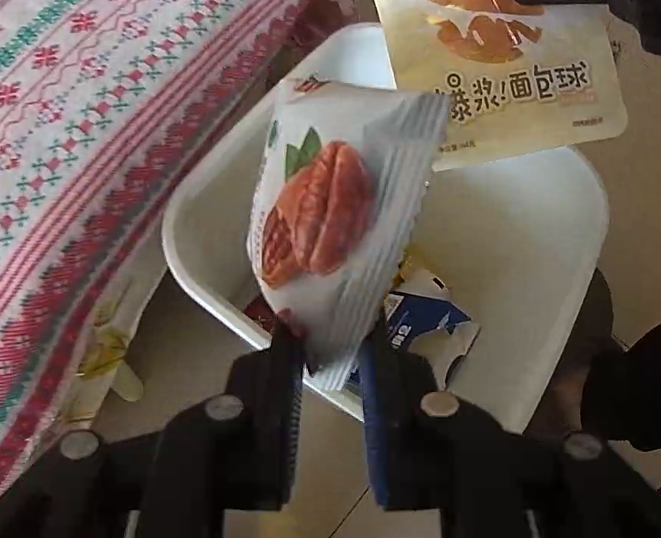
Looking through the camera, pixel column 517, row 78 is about 15.8 cm away.
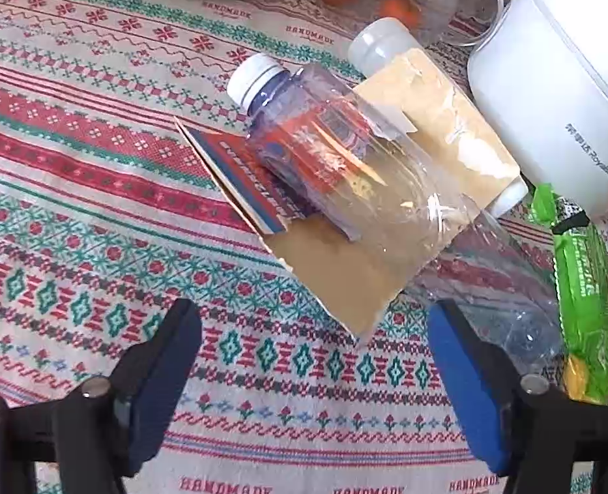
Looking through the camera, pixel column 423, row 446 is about 19.0 cm away.
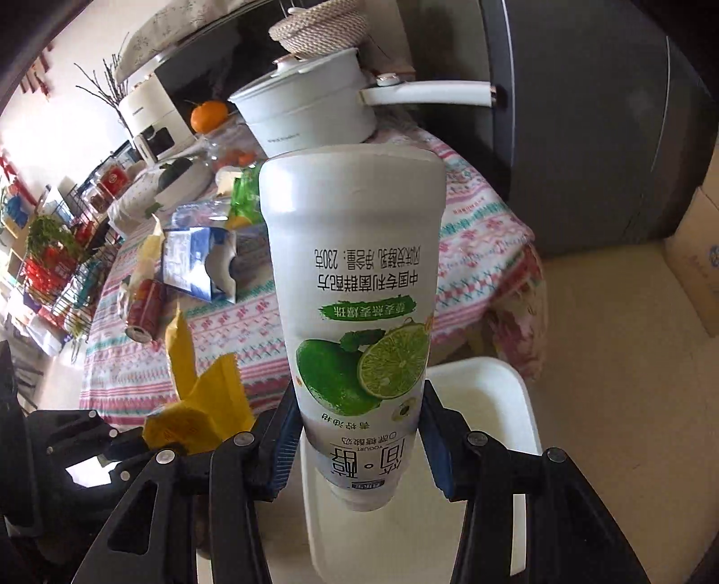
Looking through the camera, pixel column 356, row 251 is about 5.8 cm away.
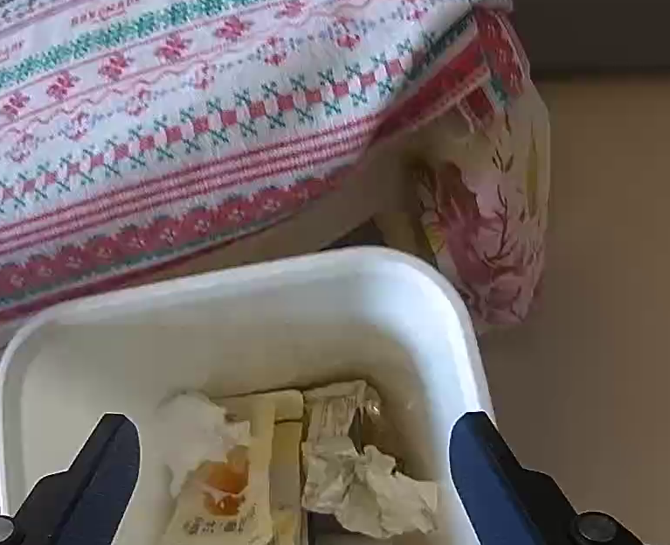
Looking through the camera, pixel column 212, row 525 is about 32.8 cm away.
